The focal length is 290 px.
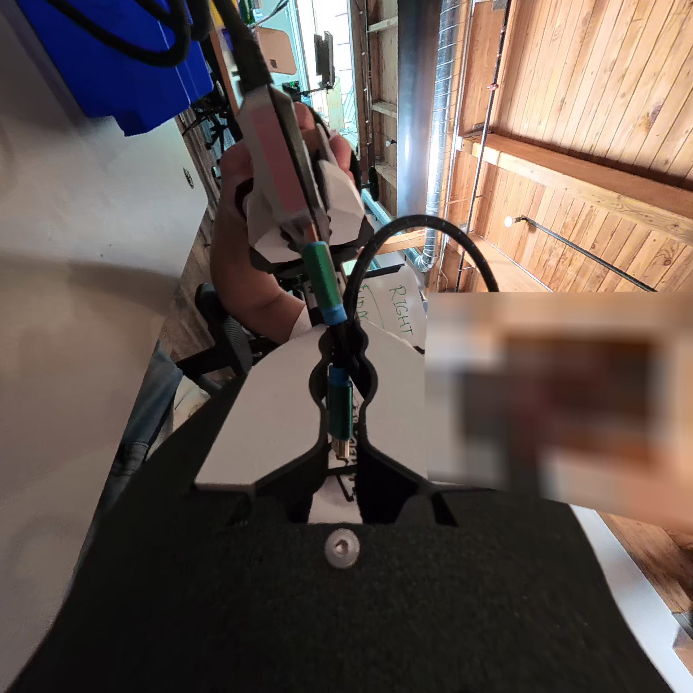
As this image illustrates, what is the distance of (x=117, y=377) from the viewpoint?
24.2cm

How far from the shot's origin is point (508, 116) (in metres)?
3.322

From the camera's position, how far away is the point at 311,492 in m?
0.075

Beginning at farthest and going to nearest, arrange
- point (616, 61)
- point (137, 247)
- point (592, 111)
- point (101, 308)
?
point (592, 111), point (616, 61), point (137, 247), point (101, 308)

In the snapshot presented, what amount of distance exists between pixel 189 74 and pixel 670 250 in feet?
10.211

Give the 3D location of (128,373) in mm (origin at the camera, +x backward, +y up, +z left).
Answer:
(-256, -24, 192)

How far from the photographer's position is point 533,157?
2806 millimetres

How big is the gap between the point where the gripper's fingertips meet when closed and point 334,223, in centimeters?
7.5

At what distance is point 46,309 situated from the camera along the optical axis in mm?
193

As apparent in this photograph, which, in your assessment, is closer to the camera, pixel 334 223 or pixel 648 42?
pixel 334 223

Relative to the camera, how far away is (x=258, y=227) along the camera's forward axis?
16.3 cm

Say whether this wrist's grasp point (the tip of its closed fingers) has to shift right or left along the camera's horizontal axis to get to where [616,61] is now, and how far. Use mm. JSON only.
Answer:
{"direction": "right", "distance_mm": 2036}

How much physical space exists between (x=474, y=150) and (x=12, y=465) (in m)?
4.410

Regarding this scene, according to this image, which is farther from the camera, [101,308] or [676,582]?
[676,582]

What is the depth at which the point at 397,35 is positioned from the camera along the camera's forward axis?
15.538 feet

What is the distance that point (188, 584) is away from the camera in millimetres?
45

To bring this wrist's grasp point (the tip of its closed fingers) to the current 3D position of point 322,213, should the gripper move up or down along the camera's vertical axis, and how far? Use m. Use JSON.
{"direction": "up", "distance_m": 0.041}

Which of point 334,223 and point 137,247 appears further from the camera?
point 137,247

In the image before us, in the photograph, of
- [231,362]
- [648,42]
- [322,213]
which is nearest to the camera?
[322,213]

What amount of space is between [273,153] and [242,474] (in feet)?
0.327

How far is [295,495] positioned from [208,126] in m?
4.965

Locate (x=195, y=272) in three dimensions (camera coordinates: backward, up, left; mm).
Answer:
(-2207, 560, 1149)

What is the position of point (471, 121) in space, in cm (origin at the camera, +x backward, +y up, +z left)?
(-365.5, 282.5, -157.7)

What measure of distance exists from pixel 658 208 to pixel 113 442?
9.407 ft

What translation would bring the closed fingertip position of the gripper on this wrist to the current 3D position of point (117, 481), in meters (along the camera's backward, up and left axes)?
(-0.166, -0.153, 0.242)

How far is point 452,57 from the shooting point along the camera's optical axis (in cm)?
292.4
